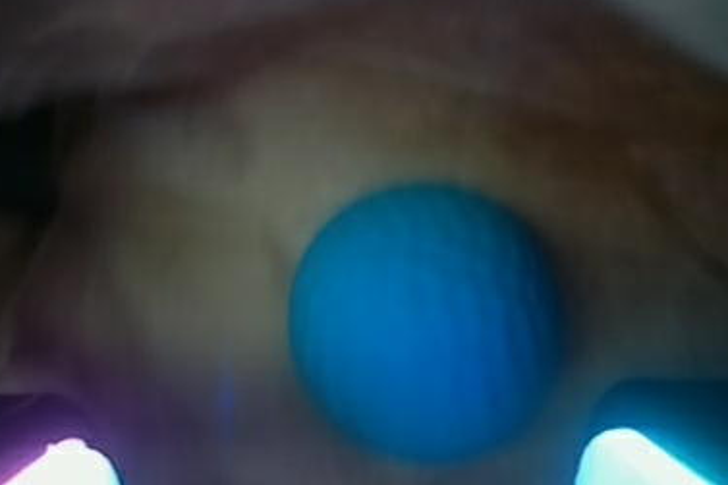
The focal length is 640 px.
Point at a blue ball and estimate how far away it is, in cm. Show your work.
Pixel: (425, 325)
Opposite edges: (301, 258), (552, 384)
Span in the image = √((552 - 301)² + (384 - 258)²) = 281 px
Physical span ≈ 4.0 cm
Distance from the camera = focal length · physical span / span in the image = 640 · 4.0 / 281 = 9.1 cm
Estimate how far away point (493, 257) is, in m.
0.090
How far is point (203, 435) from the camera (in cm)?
10.8
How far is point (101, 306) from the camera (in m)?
0.114
